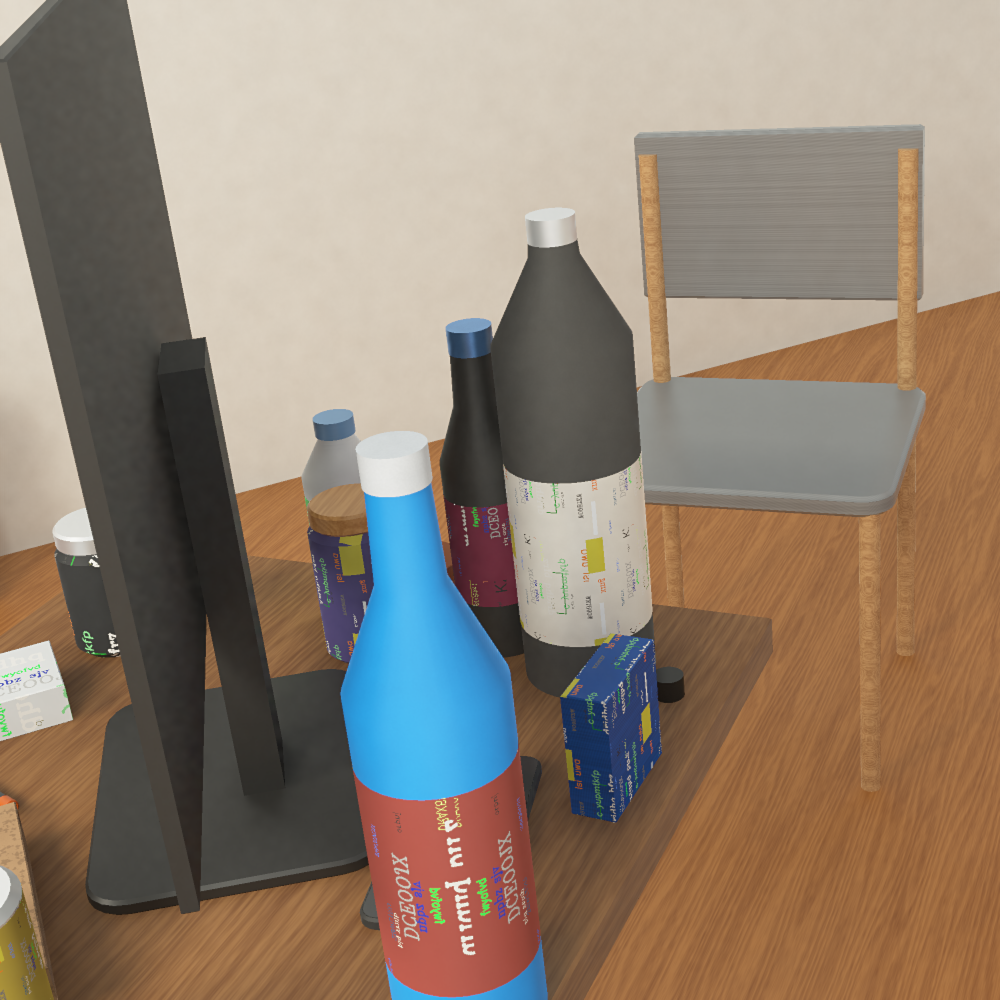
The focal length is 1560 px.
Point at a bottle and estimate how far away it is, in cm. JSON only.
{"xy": [570, 458], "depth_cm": 94.3}
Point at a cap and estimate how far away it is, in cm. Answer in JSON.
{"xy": [670, 684], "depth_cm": 99.5}
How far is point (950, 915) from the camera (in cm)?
195.3
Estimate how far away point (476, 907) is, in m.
0.70
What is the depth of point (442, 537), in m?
3.10
